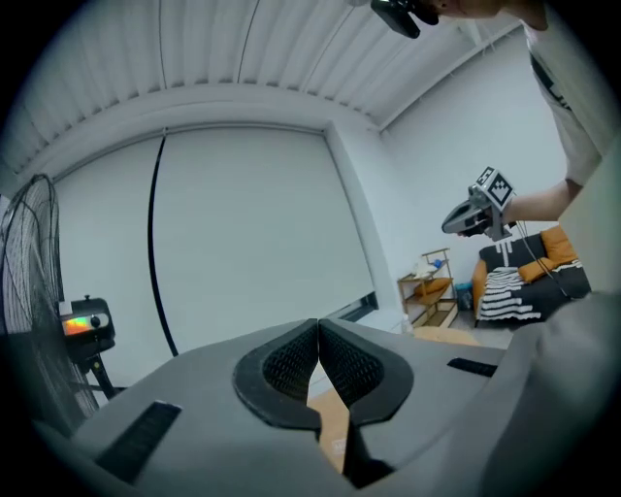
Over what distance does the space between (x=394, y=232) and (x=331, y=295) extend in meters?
0.916

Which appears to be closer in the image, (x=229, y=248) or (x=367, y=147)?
(x=229, y=248)

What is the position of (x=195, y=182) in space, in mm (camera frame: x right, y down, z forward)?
(-893, -507, 899)

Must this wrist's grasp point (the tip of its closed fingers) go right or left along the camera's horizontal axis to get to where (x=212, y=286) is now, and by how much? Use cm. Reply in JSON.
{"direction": "left", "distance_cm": 66.2}

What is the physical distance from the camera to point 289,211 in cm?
118.8

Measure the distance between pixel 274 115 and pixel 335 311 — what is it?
6.501 feet

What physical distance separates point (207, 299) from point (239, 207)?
0.686 metres

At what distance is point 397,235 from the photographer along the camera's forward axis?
4.667 ft

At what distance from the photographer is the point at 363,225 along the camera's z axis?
1.425m

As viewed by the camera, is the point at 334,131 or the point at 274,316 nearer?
the point at 274,316

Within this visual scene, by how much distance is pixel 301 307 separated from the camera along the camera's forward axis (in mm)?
1065

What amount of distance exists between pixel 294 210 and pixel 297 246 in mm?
310

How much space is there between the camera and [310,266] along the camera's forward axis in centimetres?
116.5

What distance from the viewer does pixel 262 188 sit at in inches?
44.29

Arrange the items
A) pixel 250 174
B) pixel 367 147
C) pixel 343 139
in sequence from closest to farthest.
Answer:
pixel 250 174
pixel 343 139
pixel 367 147

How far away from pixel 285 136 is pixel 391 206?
137.8 cm

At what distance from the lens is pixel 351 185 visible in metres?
1.436

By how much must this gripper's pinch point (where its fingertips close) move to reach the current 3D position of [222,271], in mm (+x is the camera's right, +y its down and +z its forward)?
(-603, 102, 779)

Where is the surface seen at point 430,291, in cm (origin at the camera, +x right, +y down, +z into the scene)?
(117.0, 43.3, 119.9)

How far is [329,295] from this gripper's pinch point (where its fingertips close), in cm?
113.5

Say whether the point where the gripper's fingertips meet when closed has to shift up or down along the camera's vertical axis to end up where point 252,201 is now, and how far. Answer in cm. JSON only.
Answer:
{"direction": "up", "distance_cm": 41.6}

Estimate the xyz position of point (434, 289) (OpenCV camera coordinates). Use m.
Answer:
(1.209, 0.414, 1.187)

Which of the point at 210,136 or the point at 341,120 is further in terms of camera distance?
the point at 341,120

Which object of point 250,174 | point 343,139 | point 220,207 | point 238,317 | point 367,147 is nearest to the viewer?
point 238,317

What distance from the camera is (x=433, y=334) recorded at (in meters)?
0.662

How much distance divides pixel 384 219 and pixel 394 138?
149.2 cm

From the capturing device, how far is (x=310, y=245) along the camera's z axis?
1203 millimetres
